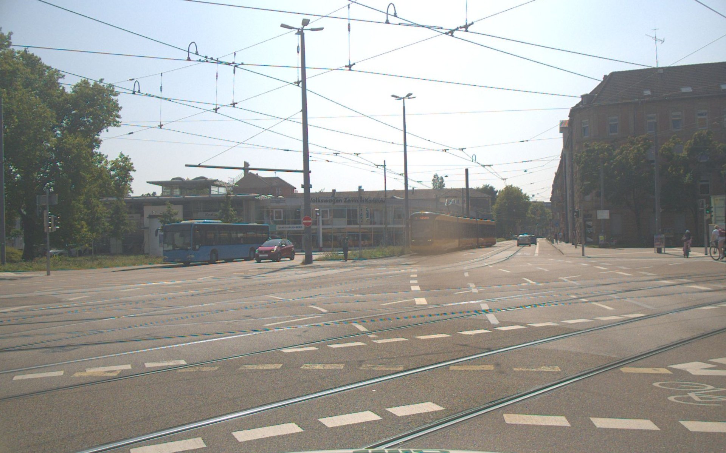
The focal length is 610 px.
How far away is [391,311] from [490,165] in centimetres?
2653

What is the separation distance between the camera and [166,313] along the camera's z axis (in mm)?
12824

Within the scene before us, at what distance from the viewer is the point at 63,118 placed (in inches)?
2293

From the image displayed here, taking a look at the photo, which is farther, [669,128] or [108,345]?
[669,128]

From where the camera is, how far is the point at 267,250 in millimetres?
42936

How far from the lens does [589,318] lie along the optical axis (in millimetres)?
10380

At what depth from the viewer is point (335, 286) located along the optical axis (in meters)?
19.2

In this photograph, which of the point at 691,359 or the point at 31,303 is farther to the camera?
the point at 31,303

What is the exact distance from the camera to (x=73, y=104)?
5840 cm

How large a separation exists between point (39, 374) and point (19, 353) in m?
1.87

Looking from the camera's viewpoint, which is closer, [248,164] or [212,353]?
[212,353]

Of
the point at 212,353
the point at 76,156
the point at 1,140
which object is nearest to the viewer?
the point at 212,353

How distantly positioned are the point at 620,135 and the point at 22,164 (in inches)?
2364

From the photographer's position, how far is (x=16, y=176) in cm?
5130

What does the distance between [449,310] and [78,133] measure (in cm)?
5966

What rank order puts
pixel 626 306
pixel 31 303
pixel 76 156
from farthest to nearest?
pixel 76 156 → pixel 31 303 → pixel 626 306

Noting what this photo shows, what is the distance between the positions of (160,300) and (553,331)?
10.7 metres

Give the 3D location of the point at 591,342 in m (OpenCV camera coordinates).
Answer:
(2.96, 1.52, 8.14)

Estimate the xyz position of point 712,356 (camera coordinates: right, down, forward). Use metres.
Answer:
(4.04, 1.50, 7.19)

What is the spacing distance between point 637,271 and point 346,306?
44.1 ft

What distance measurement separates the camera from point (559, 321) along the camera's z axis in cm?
1013

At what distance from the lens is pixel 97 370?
707 centimetres

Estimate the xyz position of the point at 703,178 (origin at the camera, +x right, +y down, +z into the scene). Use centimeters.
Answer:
(3700, -467, 6751)
